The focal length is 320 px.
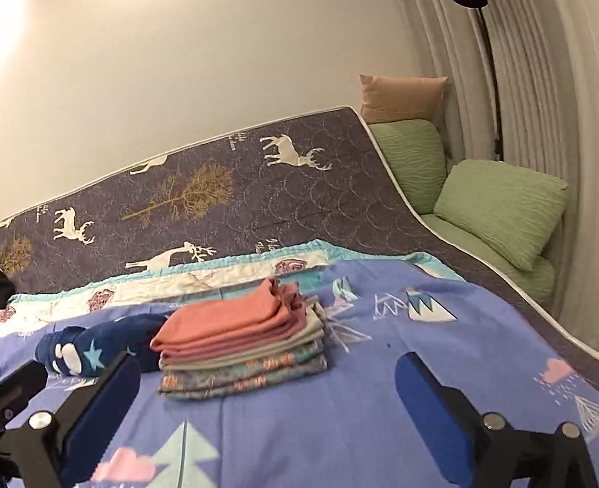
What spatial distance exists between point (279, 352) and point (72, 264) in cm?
103.9

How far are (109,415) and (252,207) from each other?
3.392 ft

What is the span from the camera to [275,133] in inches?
47.72

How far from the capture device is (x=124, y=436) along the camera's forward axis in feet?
0.94

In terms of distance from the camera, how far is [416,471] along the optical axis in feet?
0.72

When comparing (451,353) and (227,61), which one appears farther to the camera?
(227,61)

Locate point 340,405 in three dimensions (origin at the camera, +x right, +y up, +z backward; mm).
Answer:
(49, -177, -318)

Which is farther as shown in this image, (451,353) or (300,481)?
(451,353)

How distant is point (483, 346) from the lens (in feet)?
1.29

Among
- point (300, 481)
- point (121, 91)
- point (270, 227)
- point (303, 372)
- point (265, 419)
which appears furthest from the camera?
point (121, 91)

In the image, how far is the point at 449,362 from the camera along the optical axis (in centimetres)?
37.2

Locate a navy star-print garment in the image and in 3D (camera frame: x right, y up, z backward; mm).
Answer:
(86, 349), at (-376, -185, -450)

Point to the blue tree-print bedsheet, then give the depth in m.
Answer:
[293, 452], 0.262 m

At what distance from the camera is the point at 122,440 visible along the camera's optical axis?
0.918ft

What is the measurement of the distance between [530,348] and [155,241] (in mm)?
1069

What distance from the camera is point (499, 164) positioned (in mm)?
912

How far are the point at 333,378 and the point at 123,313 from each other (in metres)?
0.59

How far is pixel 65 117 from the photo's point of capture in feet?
3.67

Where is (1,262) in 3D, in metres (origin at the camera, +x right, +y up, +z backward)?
(-1.381, -0.060, -0.989)
